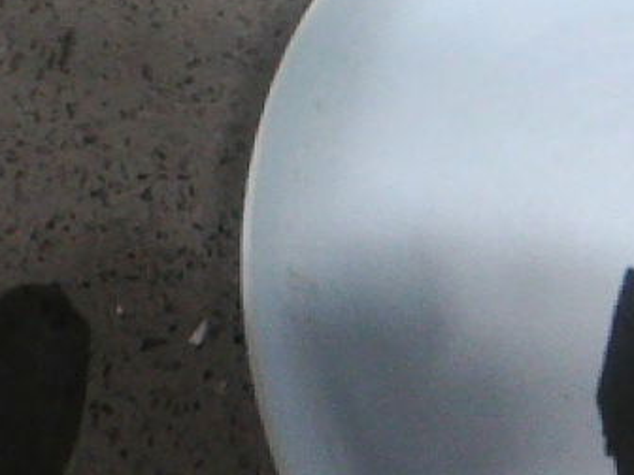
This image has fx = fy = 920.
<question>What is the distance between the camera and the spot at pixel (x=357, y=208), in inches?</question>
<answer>7.1</answer>
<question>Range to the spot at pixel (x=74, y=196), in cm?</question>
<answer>17.6</answer>
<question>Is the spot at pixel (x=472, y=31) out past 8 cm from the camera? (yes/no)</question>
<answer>Yes.</answer>
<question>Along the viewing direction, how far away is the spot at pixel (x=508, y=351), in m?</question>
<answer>0.185</answer>
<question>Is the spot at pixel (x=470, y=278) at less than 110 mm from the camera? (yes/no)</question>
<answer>No.</answer>
